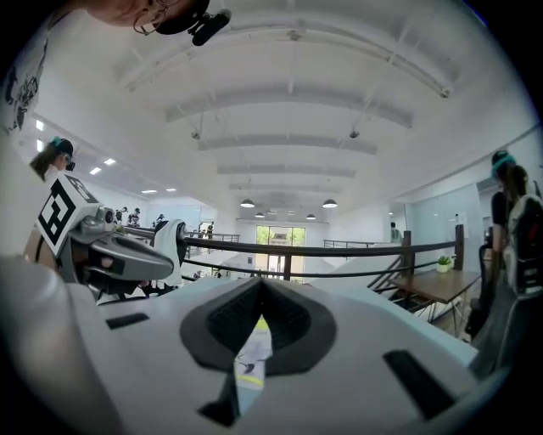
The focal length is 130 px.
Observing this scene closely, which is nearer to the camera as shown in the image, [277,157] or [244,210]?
[277,157]

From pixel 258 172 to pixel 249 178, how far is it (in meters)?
0.645

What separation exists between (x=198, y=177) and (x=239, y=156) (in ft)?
5.092

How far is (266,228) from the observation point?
261.71 inches

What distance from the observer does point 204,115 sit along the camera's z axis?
2.278 meters

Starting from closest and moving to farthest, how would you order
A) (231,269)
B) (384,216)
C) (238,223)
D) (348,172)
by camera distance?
(231,269)
(384,216)
(348,172)
(238,223)

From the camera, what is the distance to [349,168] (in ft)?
13.797

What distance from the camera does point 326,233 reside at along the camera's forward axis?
659.7 centimetres

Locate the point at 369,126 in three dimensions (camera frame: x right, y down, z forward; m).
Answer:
(2.457, -2.169, 2.221)

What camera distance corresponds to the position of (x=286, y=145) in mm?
3395

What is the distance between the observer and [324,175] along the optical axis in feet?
15.050

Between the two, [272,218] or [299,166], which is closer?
[299,166]

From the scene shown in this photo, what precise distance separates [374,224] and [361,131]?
2.976 m

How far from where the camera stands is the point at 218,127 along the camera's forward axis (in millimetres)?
2766

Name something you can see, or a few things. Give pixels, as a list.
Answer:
- yellow book [253, 358]

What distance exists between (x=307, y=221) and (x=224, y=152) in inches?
202.79

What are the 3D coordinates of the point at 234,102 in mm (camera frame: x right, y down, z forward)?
(-635, -2220, 1978)

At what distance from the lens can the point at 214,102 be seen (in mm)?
1951
